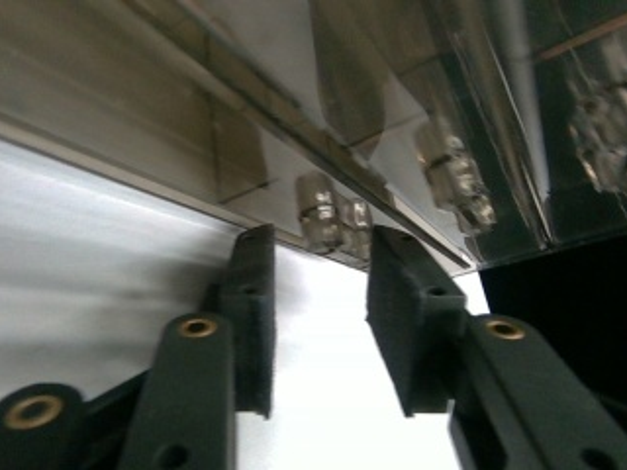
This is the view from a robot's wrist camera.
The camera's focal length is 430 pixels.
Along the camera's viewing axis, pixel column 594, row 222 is one hundred seventy millimetres out.
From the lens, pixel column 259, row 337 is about seventy millimetres away.
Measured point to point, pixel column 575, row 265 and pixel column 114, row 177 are one thousand thirty-five millimetres apart.
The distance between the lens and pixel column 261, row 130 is seventy-six millimetres.
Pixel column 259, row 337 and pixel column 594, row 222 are one hundred fifty-five millimetres apart.
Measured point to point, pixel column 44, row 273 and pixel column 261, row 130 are forty-three millimetres apart.
